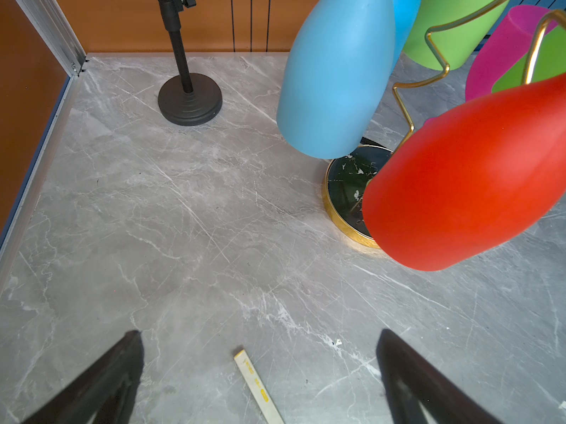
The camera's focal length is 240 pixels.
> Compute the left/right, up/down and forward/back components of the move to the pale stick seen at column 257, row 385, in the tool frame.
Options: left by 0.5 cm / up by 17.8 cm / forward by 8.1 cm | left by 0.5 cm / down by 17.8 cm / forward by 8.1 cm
left by 0.5 cm / down by 17.8 cm / forward by 8.1 cm
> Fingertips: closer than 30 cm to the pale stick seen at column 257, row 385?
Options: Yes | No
Yes
